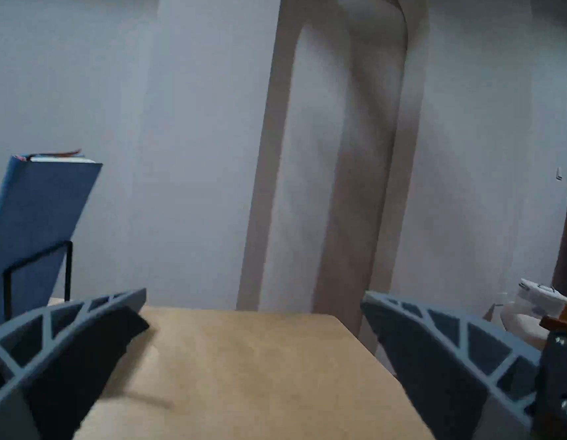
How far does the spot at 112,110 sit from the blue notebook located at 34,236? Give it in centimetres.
125.0 centimetres
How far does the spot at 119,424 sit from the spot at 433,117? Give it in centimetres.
175.1 centimetres
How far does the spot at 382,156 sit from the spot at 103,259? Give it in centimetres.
151.0 centimetres
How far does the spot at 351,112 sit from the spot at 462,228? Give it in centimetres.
88.3 centimetres
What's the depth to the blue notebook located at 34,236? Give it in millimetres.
269 millimetres
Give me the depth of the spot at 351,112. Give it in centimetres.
165.8 centimetres
